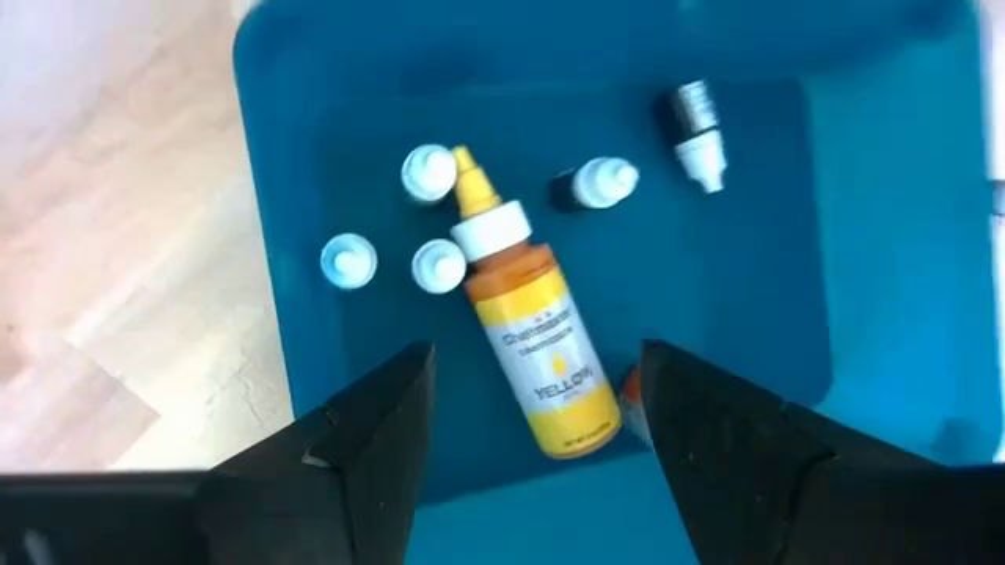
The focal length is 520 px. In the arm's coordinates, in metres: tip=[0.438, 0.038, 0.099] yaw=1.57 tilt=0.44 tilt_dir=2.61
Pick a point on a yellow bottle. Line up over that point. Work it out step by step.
Yellow bottle: at (534, 339)
Going straight down, the gripper lands at: (468, 328)
Error right in the image ≈ 0.018 m
Error up in the image ≈ -0.002 m
Image right, in the arm's axes = (cos(yaw), sin(yaw)) = (cos(1.57), sin(1.57)) = (0.001, 1.000)
Image up, in the arm's axes = (-sin(yaw), cos(yaw)) = (-1.000, 0.001)
Move = error right * image right + error up * image up = 0.018 * (0.001, 1.000) + (-0.002) * (-1.000, 0.001) = (0.002, 0.018) m
Goal = tip + move = (0.438, 0.038) + (0.002, 0.018) = (0.440, 0.056) m
Length of the move = sqrt(0.002^2 + 0.018^2) = 0.018 m
Lined up to begin with (within 0.02 m)? 0.018 < 0.02, so yes
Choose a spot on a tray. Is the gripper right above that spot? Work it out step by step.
Tray: at (369, 338)
Going straight down, the gripper lands at: (468, 328)
Error right in the image ≈ -0.040 m
Error up in the image ≈ -0.003 m
Image right, in the arm's axes = (cos(yaw), sin(yaw)) = (cos(1.57), sin(1.57)) = (0.001, 1.000)
Image up, in the arm's axes = (-sin(yaw), cos(yaw)) = (-1.000, 0.001)
Move = error right * image right + error up * image up = -0.040 * (0.001, 1.000) + (-0.003) * (-1.000, 0.001) = (0.003, -0.040) m
Goal = tip + move = (0.438, 0.038) + (0.003, -0.040) = (0.441, -0.002) m
Length of the move = sqrt(0.003^2 + (-0.040)^2) = 0.040 m
Lined up (within 0.02 m)? 0.040 >= 0.02, so no
